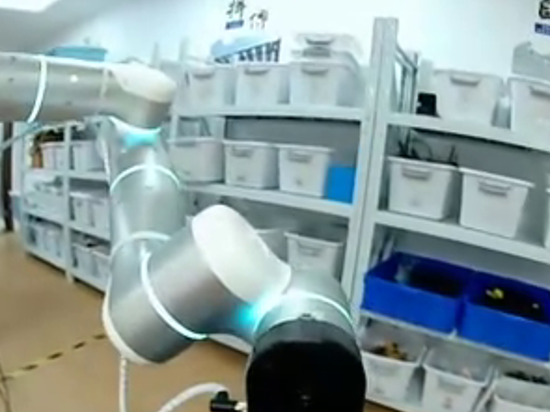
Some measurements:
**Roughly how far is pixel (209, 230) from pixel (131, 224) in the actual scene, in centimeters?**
Around 14.3 cm.

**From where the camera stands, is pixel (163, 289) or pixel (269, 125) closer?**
Pixel (163, 289).

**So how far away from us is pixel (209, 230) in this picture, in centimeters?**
Around 34.2 cm.

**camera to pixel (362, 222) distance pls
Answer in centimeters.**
Around 163.5 cm.

